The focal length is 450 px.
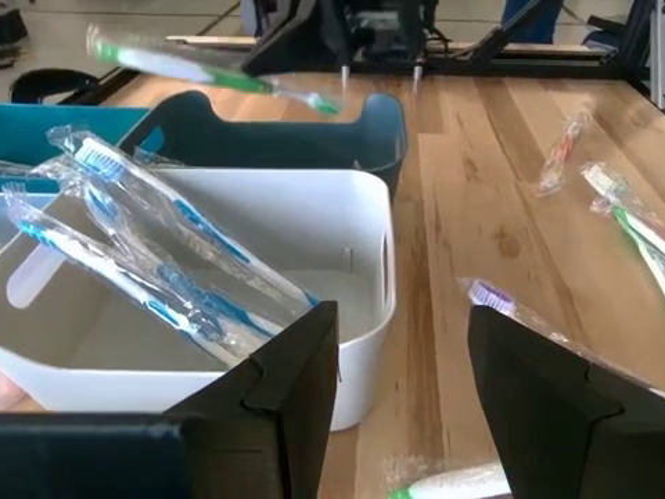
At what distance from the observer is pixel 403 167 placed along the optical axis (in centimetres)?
45.3

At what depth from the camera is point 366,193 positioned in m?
0.274

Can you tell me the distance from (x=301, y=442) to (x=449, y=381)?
0.673 feet

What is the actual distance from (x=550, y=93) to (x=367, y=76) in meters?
0.261

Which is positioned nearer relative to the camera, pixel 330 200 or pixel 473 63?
pixel 330 200

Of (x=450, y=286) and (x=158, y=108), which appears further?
(x=158, y=108)

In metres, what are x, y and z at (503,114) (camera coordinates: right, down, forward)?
(0.216, -0.170, 0.551)

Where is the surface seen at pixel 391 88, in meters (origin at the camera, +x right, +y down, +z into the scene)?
(0.084, -0.227, 0.628)

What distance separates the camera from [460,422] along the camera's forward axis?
0.235 metres

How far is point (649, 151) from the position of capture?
1.527 feet

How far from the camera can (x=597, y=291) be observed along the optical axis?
0.306m

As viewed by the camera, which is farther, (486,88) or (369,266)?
(486,88)

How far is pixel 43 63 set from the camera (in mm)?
3510

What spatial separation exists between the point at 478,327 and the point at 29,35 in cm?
514.8

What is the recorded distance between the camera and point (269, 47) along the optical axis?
32.9 centimetres

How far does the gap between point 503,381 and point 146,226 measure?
0.245m

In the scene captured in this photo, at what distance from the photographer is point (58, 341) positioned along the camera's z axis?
0.877 ft

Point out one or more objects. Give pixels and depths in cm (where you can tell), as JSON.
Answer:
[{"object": "white bin", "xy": [359, 305], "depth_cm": 29.8}, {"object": "held brush", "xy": [208, 76]}]
